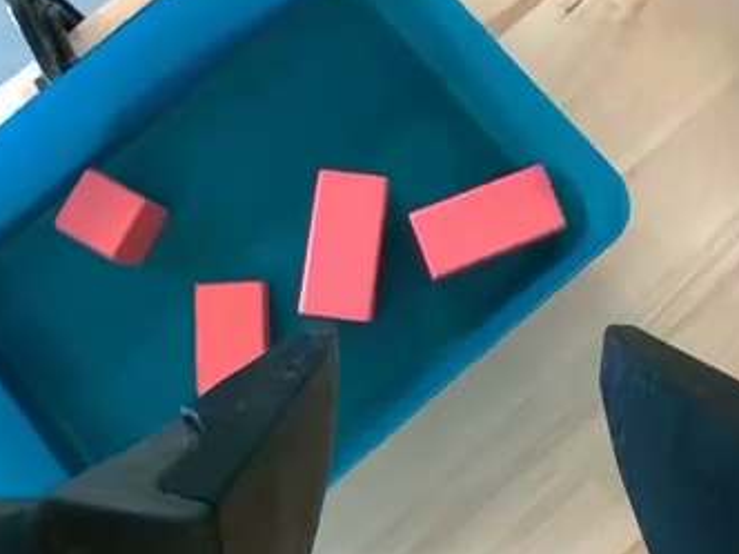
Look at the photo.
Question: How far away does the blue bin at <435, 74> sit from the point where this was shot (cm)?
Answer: ~33.4cm

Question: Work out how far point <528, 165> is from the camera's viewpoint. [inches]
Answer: ~12.6in

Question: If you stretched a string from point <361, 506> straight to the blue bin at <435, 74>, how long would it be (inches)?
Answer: ~7.9in

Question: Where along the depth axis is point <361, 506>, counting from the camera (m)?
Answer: ~0.325m

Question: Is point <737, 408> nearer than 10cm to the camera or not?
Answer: Yes

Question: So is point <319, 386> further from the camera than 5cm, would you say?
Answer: Yes

